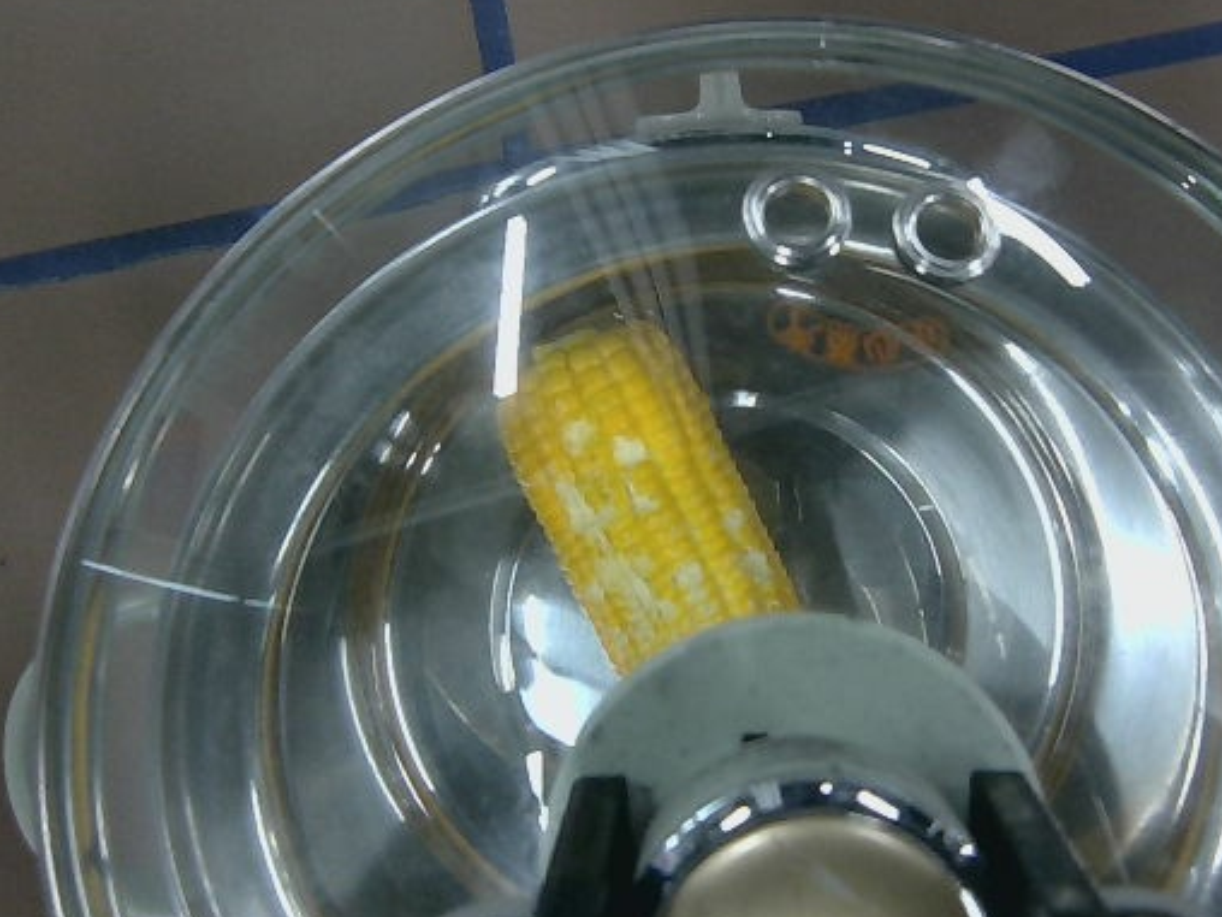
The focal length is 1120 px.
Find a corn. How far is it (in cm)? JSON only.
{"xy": [617, 448], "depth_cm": 25.3}
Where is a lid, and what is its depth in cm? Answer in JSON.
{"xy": [1064, 321], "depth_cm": 21.7}
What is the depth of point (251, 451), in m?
0.197
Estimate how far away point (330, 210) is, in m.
0.184
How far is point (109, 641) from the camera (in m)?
0.185
